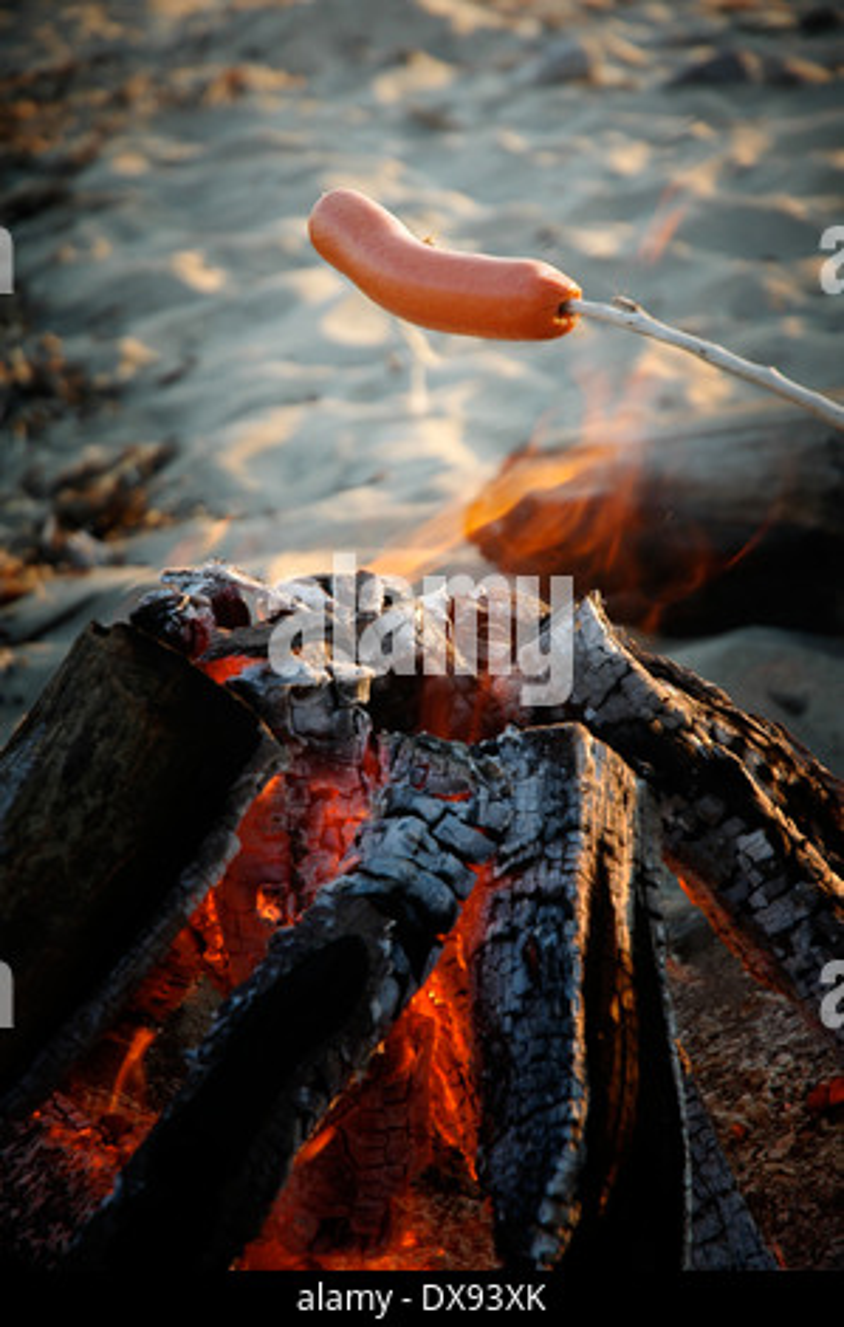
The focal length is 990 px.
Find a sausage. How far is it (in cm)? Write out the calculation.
Position in the image: (438, 275)
Opposite edges: (309, 224), (571, 326)
Apparent span = √((571 - 309)² + (326 - 224)²) = 281 px
True span ≈ 13.0 cm
Depth = focal length × true span / apparent span = 990 × 13.0 / 281 = 45.8 cm
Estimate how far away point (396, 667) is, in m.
0.45
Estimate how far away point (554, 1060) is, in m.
0.33
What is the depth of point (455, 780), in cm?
39.1
